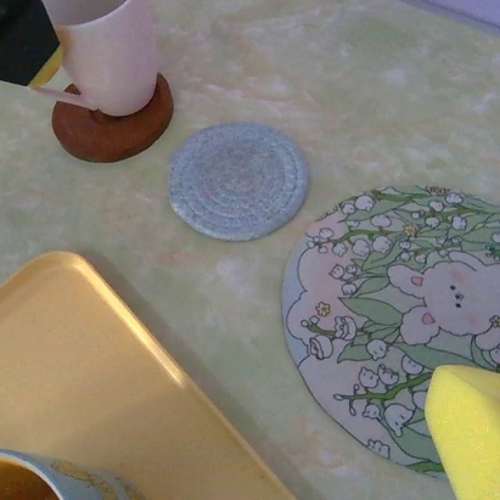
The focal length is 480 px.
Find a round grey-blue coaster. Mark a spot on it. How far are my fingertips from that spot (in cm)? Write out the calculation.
Where the fingertips would meet: at (191, 394), depth ≈ 9.3 cm
Round grey-blue coaster: at (240, 174), depth ≈ 35.9 cm
Forward = object depth - fingertip depth = 35.9 - 9.3 = 26.6 cm
Right of the fingertips ≈ 4.2 cm
Down from the fingertips ≈ -6.2 cm
Distance = √(forward² + right² + down²) = √(26.6² + 4.2² + (-6.2)²) = 27.6 cm
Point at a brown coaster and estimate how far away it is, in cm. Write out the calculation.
Location: (99, 138)
Edge pixels: (58, 140), (172, 108)
Apparent size = √((172 - 58)² + (140 - 108)²) = 118 px
Actual size ≈ 10.1 cm
Depth = focal length × actual size / apparent size = 480 × 10.1 / 118 = 41.1 cm
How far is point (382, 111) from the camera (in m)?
0.374
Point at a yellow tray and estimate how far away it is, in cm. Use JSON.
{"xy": [55, 371], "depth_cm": 30.5}
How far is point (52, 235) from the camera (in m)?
0.367
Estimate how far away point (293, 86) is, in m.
0.405
